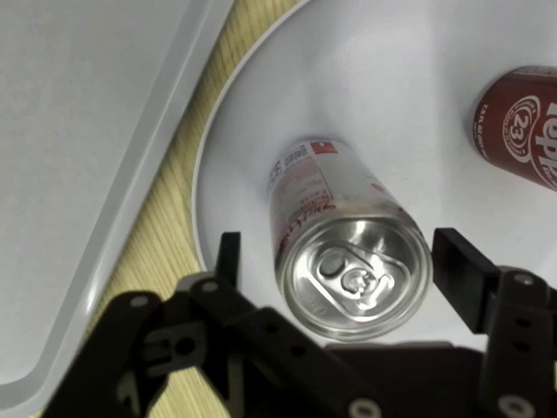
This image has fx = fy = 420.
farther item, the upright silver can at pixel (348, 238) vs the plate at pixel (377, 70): The plate.
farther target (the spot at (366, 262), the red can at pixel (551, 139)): The red can at pixel (551, 139).
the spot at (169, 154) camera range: 235 millimetres.
